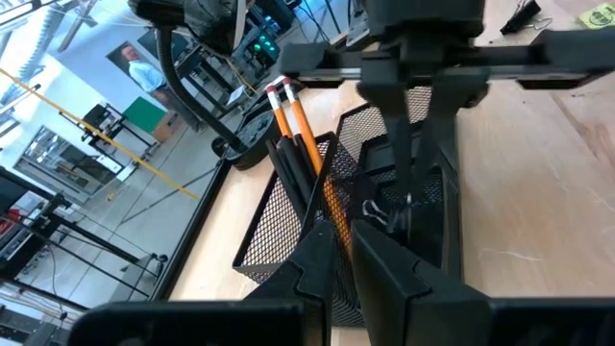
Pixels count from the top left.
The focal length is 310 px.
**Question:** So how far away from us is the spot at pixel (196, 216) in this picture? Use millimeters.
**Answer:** 529mm

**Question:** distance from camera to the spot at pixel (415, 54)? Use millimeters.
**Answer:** 164mm

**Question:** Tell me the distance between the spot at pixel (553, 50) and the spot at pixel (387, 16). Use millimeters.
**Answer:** 83mm

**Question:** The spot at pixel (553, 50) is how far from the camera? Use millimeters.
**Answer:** 151mm

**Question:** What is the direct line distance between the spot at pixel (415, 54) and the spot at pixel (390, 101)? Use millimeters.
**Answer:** 30mm

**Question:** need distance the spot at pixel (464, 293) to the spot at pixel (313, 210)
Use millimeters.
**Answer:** 153mm

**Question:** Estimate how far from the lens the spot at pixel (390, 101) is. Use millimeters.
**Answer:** 186mm

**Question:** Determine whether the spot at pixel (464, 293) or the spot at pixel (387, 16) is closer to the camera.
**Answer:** The spot at pixel (464, 293)

